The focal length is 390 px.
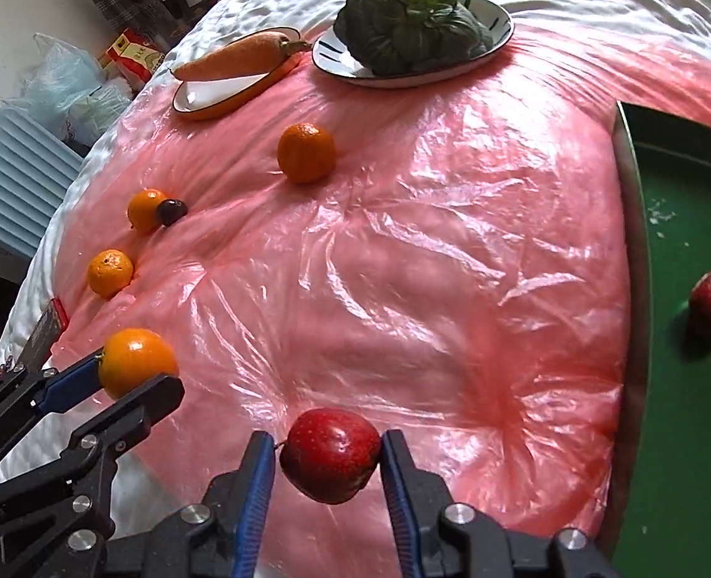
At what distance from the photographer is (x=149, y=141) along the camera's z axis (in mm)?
388

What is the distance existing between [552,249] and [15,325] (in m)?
0.59

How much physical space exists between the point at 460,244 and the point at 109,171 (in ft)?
1.39

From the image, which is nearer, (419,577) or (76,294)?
(419,577)

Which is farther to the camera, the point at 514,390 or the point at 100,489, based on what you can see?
the point at 514,390

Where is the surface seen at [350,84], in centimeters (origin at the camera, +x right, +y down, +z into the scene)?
(-0.2, -18.3, 30.9)

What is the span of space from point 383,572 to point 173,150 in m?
0.41

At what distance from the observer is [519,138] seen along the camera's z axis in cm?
21.0

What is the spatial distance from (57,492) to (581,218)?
0.860 feet

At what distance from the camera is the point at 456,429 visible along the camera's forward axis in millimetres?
161

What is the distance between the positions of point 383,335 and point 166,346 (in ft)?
0.34

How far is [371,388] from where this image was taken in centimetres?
17.9

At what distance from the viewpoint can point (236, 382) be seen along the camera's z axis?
19.9 cm

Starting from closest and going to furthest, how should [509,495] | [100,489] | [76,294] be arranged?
[100,489] → [509,495] → [76,294]

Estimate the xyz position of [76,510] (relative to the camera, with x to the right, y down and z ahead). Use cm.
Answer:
(-8.7, 6.6, 8.1)

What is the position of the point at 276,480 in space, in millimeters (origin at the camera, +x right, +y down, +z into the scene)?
(-37, 91, 165)

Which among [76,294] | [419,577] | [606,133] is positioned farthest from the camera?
[76,294]

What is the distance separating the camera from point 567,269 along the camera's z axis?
166 mm

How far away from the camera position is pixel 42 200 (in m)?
1.06

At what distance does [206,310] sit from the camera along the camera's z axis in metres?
0.23

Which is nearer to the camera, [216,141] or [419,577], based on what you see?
[419,577]

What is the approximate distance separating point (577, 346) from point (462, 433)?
66 mm

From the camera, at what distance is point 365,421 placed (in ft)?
0.37
